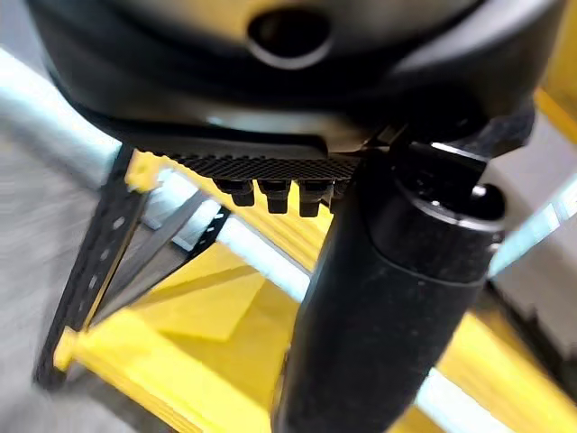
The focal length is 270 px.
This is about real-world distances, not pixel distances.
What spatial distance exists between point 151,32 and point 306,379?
0.10 m

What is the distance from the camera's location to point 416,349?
0.07 metres

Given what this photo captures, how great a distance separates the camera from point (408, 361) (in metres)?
0.08

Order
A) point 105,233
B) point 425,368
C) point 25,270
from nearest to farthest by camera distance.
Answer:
point 425,368 < point 105,233 < point 25,270

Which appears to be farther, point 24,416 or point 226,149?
point 24,416

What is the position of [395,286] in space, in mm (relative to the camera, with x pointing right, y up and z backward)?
(24, -15, -71)

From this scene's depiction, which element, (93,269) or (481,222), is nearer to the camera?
(481,222)

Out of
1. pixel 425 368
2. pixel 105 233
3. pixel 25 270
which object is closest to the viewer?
pixel 425 368

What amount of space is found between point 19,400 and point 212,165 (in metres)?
0.64

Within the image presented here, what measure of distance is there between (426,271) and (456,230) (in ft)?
0.04

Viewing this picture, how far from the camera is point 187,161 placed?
81 millimetres

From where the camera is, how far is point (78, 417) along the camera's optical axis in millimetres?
475

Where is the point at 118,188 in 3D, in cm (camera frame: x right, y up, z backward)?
(-22.3, 4.9, -33.5)

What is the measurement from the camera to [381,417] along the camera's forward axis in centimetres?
8.7

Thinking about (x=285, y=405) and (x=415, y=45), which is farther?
(x=285, y=405)

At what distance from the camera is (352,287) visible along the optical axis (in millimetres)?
75

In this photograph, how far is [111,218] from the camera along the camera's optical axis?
1.170 feet

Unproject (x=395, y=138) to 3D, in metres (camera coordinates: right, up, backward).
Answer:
(0.022, 0.021, -0.064)

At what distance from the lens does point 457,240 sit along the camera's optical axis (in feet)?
0.20

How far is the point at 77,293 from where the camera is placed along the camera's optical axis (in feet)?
1.36

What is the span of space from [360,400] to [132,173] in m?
0.34

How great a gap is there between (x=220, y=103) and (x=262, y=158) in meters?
0.02

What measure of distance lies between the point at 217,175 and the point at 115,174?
0.999 feet
